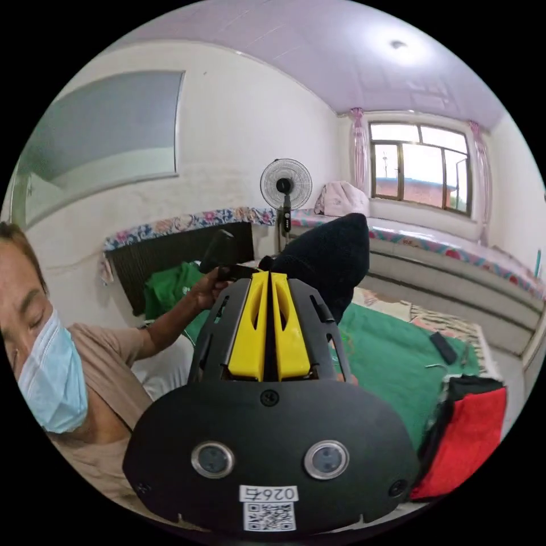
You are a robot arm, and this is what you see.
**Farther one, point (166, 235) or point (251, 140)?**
Point (251, 140).

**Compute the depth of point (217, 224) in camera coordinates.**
144.7 cm.

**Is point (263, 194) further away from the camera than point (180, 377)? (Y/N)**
Y.

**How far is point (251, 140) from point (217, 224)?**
118.4 cm.

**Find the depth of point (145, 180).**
96.5 cm.

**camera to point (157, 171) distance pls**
100.5 cm.

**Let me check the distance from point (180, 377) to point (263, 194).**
160.5 cm.

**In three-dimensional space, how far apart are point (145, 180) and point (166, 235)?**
56.4 cm.

